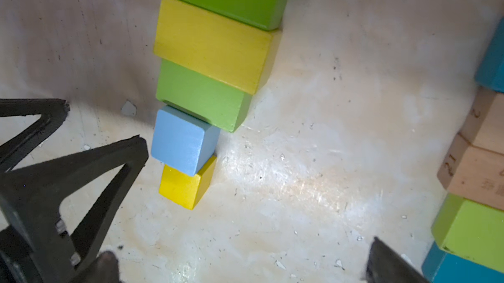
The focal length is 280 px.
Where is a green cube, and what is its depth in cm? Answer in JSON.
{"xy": [199, 92], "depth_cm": 15.4}
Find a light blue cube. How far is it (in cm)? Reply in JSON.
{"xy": [182, 141], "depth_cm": 16.0}
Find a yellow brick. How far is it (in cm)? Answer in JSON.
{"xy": [213, 45], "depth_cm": 14.1}
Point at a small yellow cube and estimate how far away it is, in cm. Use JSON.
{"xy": [185, 183], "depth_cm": 17.1}
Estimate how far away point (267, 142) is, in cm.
17.7
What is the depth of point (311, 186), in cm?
17.5
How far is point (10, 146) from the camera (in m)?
0.200
